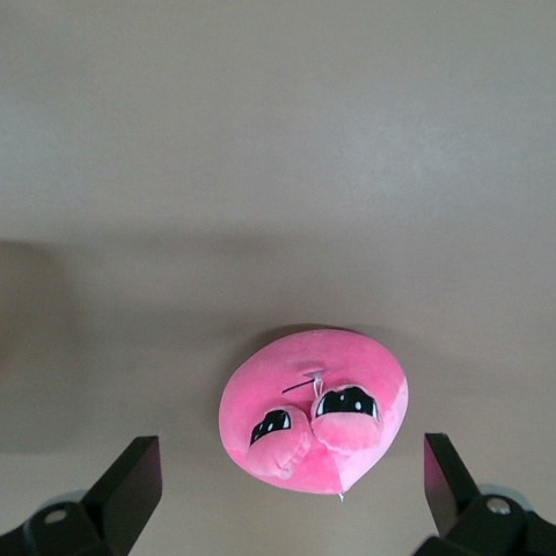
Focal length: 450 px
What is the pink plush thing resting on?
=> A plain grey-beige surface
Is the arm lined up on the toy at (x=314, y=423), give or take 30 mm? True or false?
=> False.
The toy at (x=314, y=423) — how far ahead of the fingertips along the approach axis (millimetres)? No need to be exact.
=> 177 mm.
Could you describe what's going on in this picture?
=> A pink plush object with big, half-lidded cartoon eyes lies on a plain, pale grey-beige surface. Two dark gripper fingers reach in from the bottom corners, and soft shadows fall across the surface.
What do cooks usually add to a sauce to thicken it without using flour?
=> Cornstarch mixed with cold water
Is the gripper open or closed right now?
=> The gripper is open.
